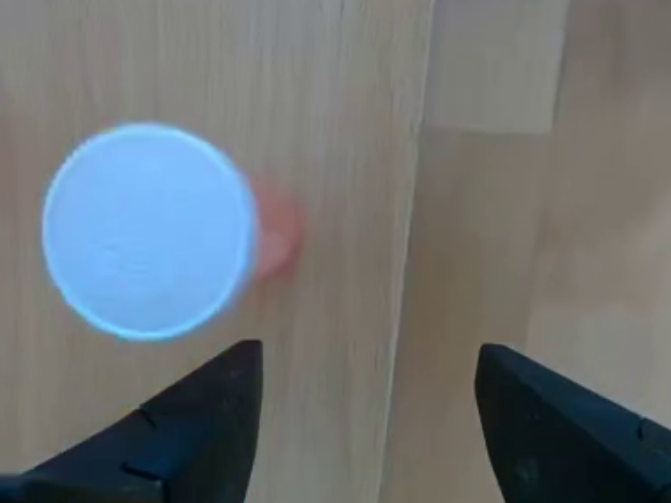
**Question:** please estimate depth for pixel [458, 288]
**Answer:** 19.5 cm

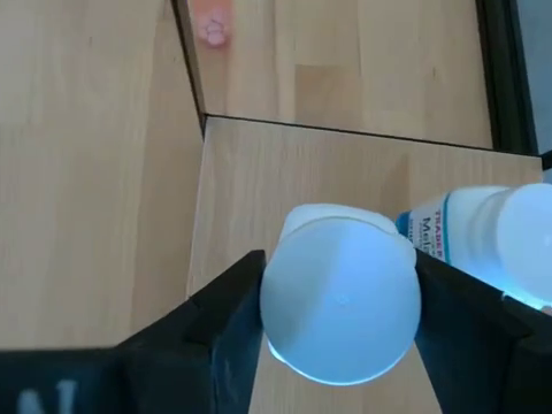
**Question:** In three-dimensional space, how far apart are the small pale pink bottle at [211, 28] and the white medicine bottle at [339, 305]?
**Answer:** 21.7 cm

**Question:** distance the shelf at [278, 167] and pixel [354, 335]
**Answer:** 11.7 cm

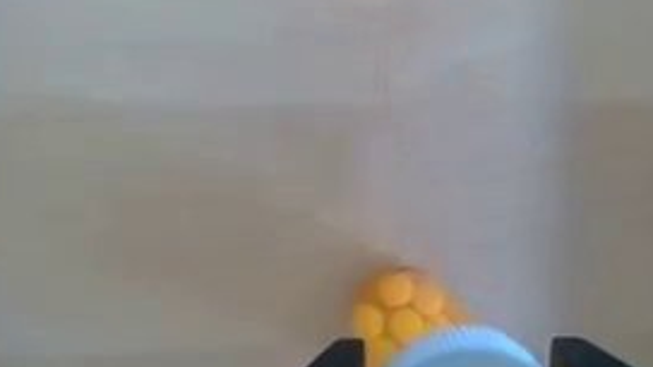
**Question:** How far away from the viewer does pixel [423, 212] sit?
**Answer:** 15.5 cm

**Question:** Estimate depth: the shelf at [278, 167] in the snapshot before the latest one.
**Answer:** 18.9 cm

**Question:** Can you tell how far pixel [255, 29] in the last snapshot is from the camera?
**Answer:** 15.3 cm

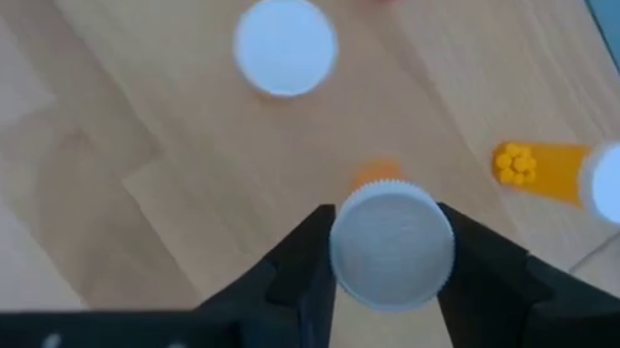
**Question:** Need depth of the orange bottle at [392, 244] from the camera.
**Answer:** 8.1 cm

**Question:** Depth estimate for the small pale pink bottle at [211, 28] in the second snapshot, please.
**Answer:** 24.2 cm

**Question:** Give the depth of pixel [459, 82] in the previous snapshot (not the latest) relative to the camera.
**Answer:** 15.5 cm

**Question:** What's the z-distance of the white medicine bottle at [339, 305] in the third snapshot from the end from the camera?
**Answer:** 8.5 cm

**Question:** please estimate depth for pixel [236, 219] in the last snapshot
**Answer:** 16.4 cm

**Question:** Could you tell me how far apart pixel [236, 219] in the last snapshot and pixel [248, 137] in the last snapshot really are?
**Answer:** 3.3 cm

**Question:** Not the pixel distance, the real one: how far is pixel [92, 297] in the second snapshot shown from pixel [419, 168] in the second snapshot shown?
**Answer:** 19.3 cm

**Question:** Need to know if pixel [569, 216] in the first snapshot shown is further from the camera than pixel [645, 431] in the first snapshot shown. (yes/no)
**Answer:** yes

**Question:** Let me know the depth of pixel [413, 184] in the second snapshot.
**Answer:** 19.1 cm

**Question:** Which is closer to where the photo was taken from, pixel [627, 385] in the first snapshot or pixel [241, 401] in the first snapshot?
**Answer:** pixel [241, 401] in the first snapshot

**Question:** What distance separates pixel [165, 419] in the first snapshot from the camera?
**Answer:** 7.0 cm

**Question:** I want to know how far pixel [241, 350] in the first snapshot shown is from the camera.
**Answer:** 9.8 cm

